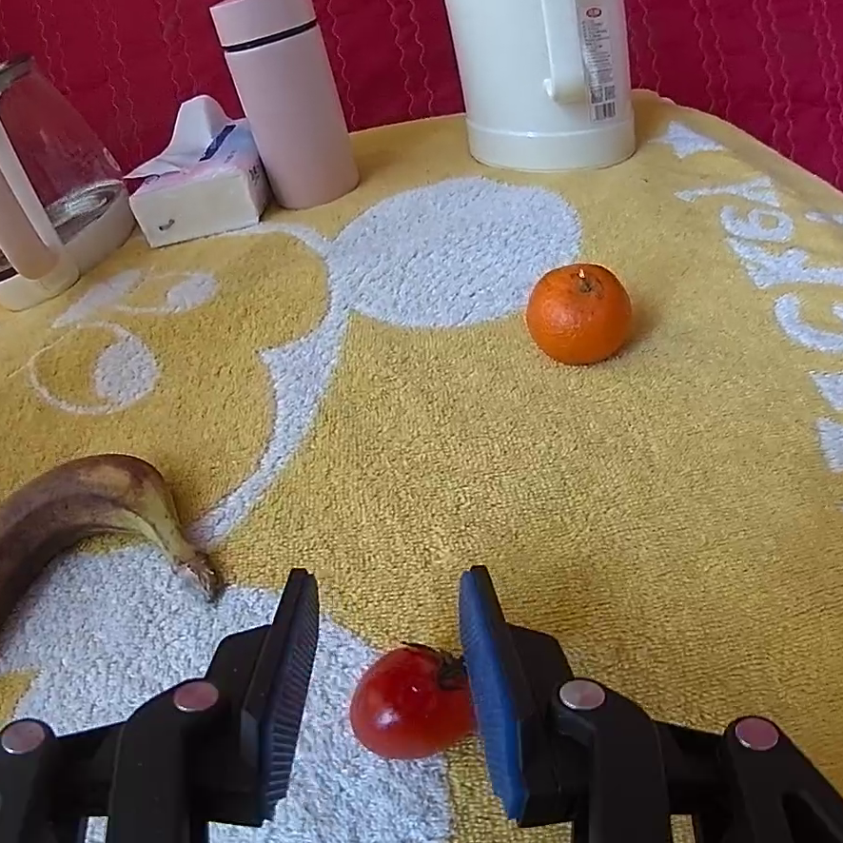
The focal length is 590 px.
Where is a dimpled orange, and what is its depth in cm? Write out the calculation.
Location: (578, 311)
Endpoints: (563, 266), (596, 364)
Size in pixels = √((596 − 563)² + (364 − 266)²) = 103 px
Physical size ≈ 3.7 cm
Distance = focal length × physical size ÷ size in pixels = 590 × 3.7 ÷ 103 = 21.2 cm
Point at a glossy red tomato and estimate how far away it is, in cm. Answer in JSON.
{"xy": [408, 703], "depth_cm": 11.7}
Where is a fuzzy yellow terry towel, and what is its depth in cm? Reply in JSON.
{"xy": [725, 474], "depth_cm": 16.4}
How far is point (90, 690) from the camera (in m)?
0.16
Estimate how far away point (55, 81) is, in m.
0.66
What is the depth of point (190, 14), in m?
0.61
